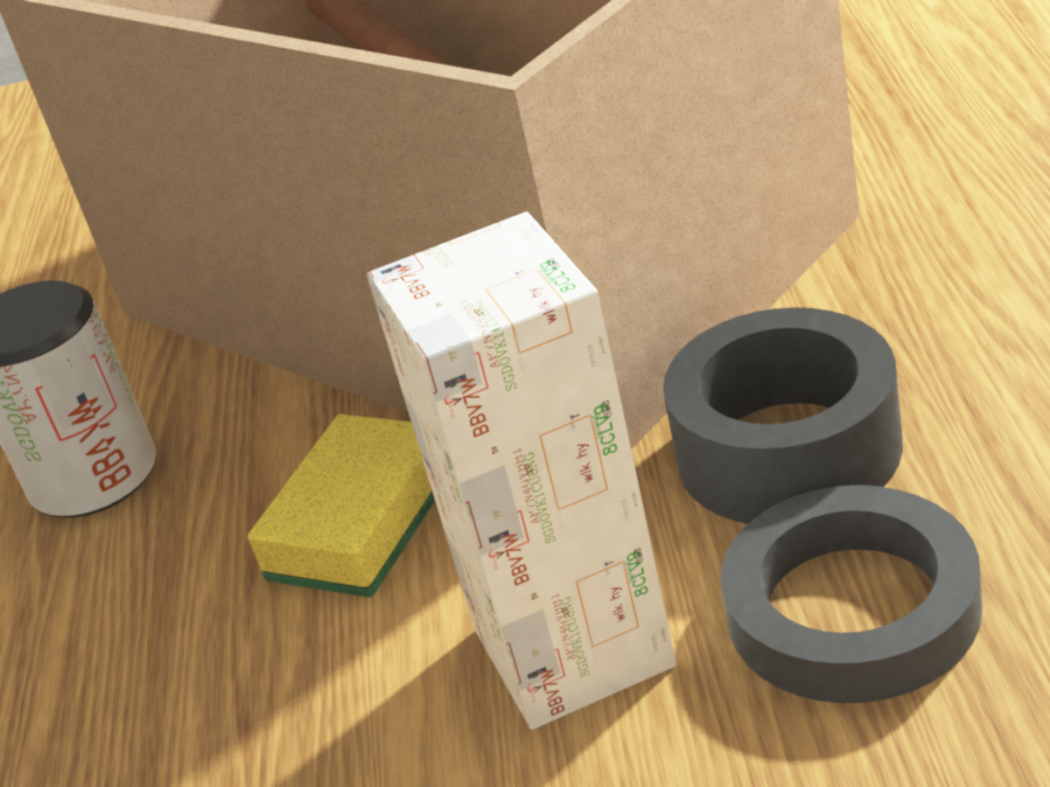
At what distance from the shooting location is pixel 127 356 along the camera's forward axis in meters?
1.05

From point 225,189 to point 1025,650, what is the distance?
47.7 centimetres

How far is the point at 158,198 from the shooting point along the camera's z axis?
0.97 meters

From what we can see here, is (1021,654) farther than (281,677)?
No

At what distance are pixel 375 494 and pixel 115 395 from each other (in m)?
0.17

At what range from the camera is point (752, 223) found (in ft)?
3.00

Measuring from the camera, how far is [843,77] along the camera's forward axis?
37.51 inches

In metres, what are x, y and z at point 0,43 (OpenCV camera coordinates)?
(-1.211, -0.809, 3.960)

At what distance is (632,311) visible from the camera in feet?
2.78

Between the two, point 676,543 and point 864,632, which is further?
point 676,543

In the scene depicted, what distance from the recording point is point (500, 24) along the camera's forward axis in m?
1.09

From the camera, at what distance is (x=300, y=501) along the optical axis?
2.776ft

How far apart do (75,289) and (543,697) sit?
349 millimetres

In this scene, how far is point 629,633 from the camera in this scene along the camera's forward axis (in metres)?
0.73

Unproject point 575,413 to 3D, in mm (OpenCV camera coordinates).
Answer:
(19, 8, 658)

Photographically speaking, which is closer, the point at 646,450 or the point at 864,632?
the point at 864,632

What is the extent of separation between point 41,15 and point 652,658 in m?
0.49

